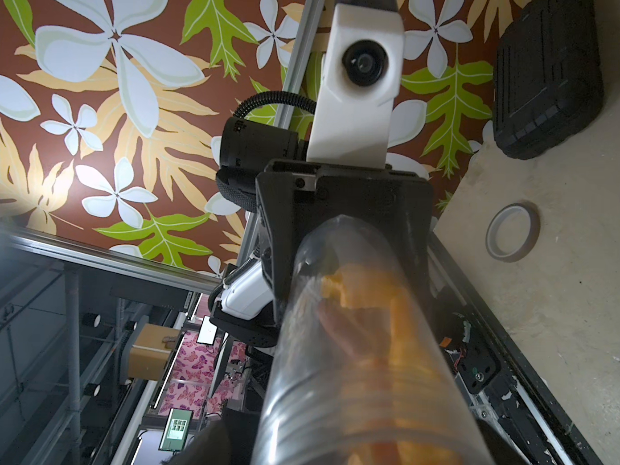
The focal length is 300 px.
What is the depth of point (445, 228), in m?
0.685
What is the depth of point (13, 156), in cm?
56.8
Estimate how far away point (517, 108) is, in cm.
46.9
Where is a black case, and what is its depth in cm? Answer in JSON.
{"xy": [550, 91], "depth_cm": 41.9}
